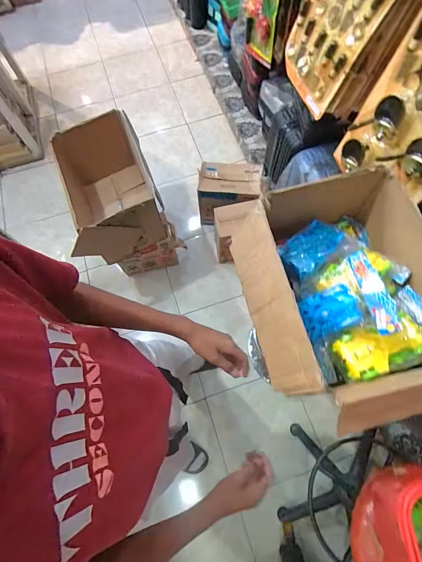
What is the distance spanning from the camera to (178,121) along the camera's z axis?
1919 millimetres

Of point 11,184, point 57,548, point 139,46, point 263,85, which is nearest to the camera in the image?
point 57,548

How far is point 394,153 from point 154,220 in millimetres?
784

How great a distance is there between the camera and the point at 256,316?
658mm

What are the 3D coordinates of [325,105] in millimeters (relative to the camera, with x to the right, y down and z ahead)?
(329, -504, 881)

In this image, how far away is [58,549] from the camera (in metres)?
0.210

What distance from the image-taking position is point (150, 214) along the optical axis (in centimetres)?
112.6

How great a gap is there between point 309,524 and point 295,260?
1.012m

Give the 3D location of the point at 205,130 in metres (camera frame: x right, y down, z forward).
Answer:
(-0.032, -0.895, 1.815)

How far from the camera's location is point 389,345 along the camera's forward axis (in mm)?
603

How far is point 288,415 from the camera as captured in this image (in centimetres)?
129.9

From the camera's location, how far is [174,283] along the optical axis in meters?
1.606

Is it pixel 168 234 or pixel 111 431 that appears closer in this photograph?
pixel 111 431

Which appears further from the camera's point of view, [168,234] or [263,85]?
[263,85]

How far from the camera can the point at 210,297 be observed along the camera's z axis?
1523 mm

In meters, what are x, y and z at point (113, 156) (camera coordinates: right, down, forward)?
(-0.421, -0.544, 1.328)

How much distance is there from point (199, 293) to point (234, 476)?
1.051 m

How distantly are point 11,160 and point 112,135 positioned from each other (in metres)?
0.921

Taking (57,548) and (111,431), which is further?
(111,431)

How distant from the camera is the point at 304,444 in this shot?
4.104 feet

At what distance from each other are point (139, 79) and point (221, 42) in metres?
0.598

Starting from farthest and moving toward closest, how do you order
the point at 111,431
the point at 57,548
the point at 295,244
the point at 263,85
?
the point at 263,85 → the point at 295,244 → the point at 111,431 → the point at 57,548

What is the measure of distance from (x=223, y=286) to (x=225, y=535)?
1.014m
